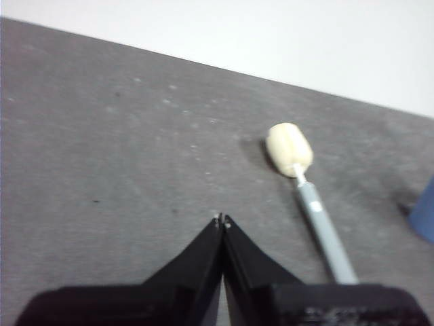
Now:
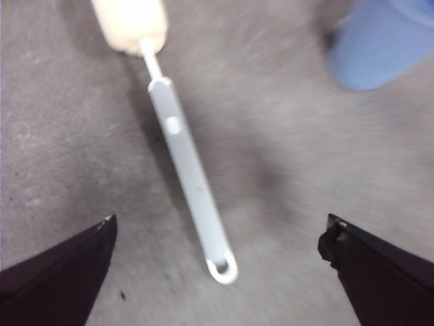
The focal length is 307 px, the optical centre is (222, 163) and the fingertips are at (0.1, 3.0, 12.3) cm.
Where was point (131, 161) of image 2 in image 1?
[280, 221]
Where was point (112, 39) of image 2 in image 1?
[282, 156]
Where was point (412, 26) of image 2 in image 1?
out of view
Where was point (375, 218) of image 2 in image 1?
out of view
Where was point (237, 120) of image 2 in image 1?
[349, 227]
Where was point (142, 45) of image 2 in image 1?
[295, 166]
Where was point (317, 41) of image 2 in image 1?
[396, 208]
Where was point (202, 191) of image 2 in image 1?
[339, 248]
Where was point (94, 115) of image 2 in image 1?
[257, 191]
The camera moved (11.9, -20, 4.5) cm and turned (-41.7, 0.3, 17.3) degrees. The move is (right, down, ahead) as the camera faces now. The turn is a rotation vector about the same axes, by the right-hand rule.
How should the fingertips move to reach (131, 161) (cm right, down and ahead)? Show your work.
Same point in image 1: (280, 221)
Lens distortion: small
With the camera's turn undone = (280, 221) rotated by (41.7, -0.3, -17.3) degrees = (266, -43)
Disparity in y = -43 - 161 = -204 px
Pixels from centre = -43 - 163 = -206 px
Depth = (focal length · move down - pixels from centre · move ahead) / disparity = (307 · (-20) - (-206) · 4.5) / (-204) = (-6140 - (-927)) / (-204) = -5213 / (-204) = 25.6 cm
Right of the camera = (x - centre x) · depth / focal length = (131 - 222) · 25.6 / 307 = -7.6 cm
Down from the camera = (y - centre y) · depth / focal length = (161 - 163) · 25.6 / 307 = -0.2 cm
Offset = (right, down, depth) - fingertips = (-7.6, -0.2, 25.6) - (0.1, 3.0, 12.3) = (-7.7, -3.2, 13.3) cm
Is that point where the fingertips would close? no
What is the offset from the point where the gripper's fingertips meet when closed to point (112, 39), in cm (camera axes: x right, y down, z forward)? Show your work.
Same point in image 1: (282, 156)
Lens distortion: small
With the camera's turn undone = (282, 156) rotated by (41.7, -0.3, -17.3) degrees = (253, -148)
Disparity in y = -148 - 39 = -187 px
Pixels from centre = -148 - 163 = -311 px
Depth = (focal length · move down - pixels from centre · move ahead) / disparity = (307 · (-20) - (-311) · 4.5) / (-187) = (-6140 - (-1399.5)) / (-187) = -4740.5 / (-187) = 25.4 cm
Right of the camera ≈ -8.9 cm
Down from the camera ≈ -10.1 cm
Offset = (right, down, depth) - fingertips = (-8.9, -10.1, 25.4) - (0.1, 3.0, 12.3) = (-9.0, -13.1, 13.1) cm
Is that point where the fingertips would close? no
